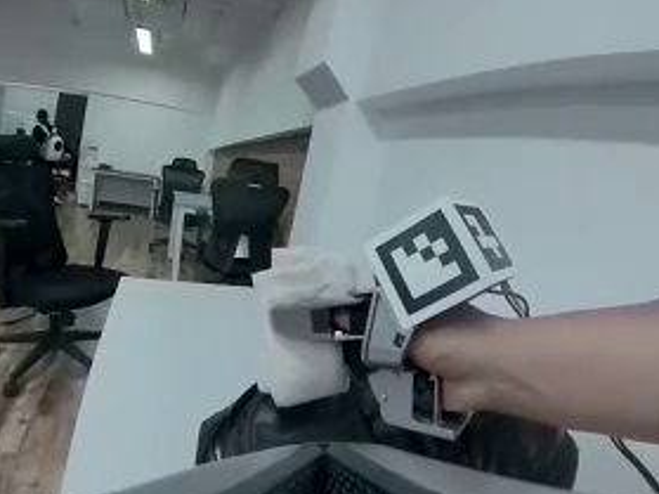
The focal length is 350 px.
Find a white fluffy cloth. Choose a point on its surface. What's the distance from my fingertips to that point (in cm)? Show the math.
Where the fingertips would meet: pixel (345, 438), depth ≈ 11.0 cm
White fluffy cloth: pixel (298, 367), depth ≈ 31.7 cm
Ahead = object depth − fingertip depth = 31.7 − 11.0 = 20.7 cm
Right of the fingertips ≈ -2.8 cm
Down from the fingertips ≈ 3.1 cm
Straight-line distance = √(ahead² + right² + down²) = √(20.7² + (-2.8)² + 3.1²) = 21.1 cm
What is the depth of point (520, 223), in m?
0.97
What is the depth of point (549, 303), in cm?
87.1
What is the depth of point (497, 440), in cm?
28.3
